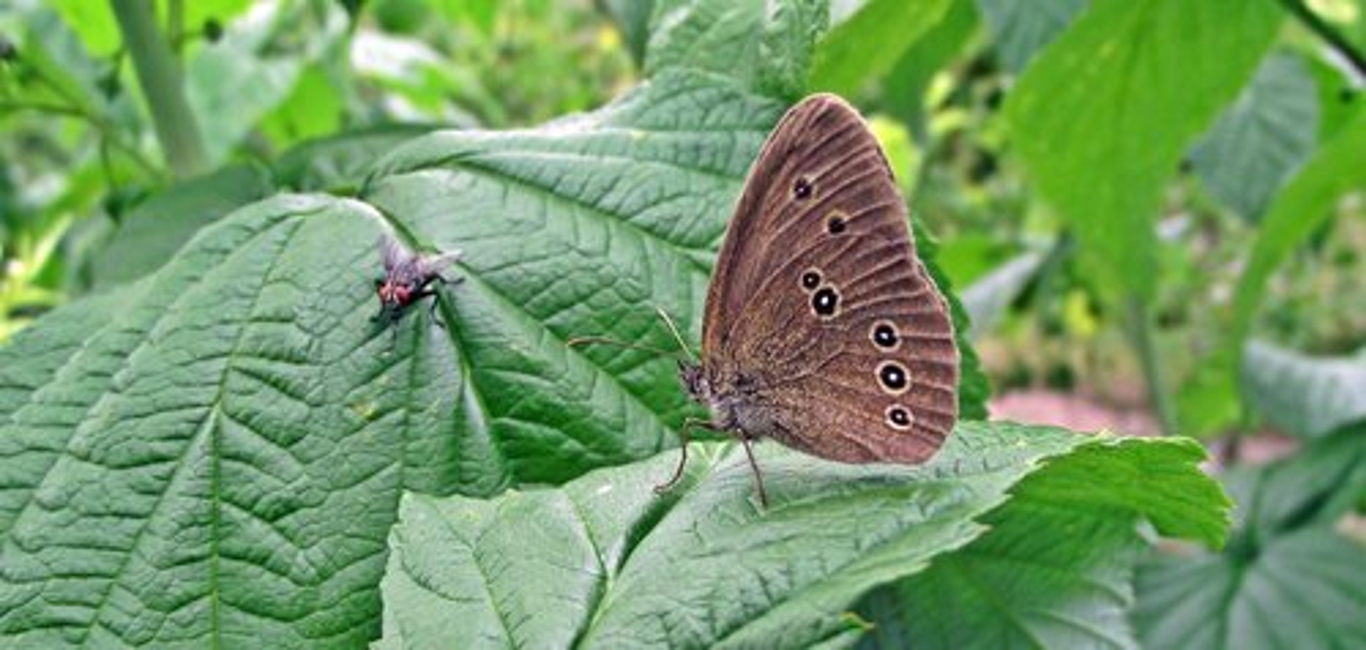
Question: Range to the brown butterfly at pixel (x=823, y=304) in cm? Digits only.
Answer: 16

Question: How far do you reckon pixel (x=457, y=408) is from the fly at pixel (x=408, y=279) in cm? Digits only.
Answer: 1

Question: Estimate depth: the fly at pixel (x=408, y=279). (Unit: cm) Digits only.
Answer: 17

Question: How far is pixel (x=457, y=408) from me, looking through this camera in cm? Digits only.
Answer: 16

